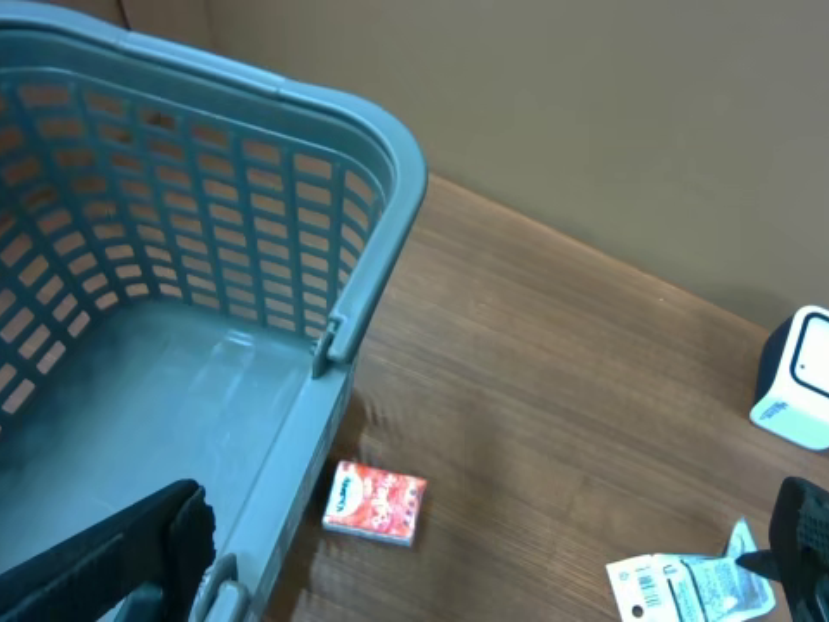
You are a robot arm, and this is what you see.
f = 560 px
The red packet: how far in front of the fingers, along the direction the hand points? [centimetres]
27

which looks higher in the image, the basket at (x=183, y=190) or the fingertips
The basket at (x=183, y=190).

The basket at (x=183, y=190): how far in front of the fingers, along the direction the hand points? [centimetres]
32

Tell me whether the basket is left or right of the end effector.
left

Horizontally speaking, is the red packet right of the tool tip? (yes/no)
No.

